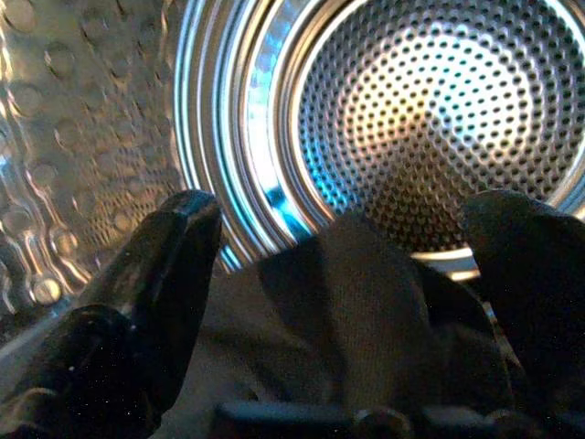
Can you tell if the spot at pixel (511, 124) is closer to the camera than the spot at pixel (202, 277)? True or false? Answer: false
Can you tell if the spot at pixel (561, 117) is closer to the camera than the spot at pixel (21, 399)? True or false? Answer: false
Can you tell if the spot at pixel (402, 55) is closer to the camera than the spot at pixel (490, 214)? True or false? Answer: false
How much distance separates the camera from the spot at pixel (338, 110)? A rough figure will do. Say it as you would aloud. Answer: four hundred eighty millimetres
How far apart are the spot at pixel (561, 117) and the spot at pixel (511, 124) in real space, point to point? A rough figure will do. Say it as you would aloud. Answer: forty-seven millimetres
